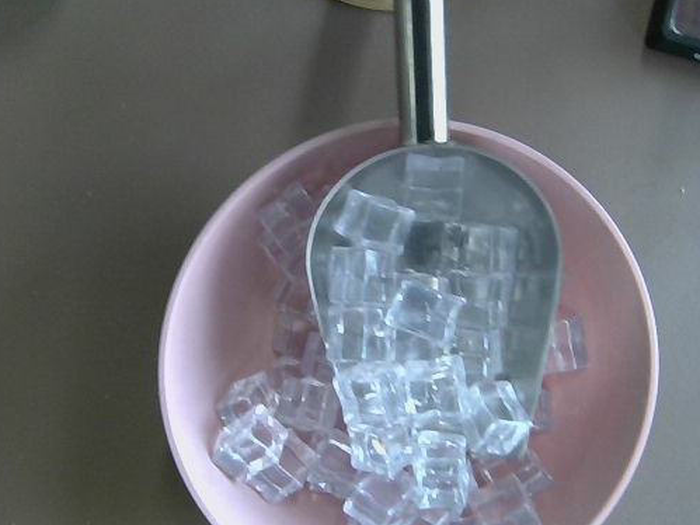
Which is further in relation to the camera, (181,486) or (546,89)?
(546,89)

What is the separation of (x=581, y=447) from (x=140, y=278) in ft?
0.77

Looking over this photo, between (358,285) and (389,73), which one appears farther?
(389,73)

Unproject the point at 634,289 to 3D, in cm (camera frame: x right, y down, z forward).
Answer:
(11.7, 1.1, 26.7)

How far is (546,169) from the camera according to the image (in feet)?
0.86

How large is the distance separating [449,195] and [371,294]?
51 mm

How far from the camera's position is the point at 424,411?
266 millimetres

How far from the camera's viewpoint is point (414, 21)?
0.765 feet

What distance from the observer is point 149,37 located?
1.151 feet

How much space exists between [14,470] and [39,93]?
20.0cm

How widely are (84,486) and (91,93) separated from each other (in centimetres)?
20.9

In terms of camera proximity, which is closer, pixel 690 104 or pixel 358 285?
pixel 358 285

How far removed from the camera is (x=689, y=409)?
0.36 metres

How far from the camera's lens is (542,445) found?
0.31 metres

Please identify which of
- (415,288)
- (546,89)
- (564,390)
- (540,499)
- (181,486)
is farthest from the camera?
(546,89)

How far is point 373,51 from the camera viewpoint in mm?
359

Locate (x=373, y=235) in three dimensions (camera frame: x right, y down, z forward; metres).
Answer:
(0.010, -0.011, 0.264)

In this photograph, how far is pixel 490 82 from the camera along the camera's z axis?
36.2 cm

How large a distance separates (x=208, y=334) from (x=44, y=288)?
11.6 cm

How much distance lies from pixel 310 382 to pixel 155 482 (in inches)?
4.56

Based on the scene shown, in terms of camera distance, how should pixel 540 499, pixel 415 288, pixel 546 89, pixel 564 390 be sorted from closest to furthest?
pixel 415 288 → pixel 540 499 → pixel 564 390 → pixel 546 89

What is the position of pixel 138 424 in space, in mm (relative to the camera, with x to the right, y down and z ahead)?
(-112, 86, 341)

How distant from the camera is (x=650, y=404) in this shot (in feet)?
0.86
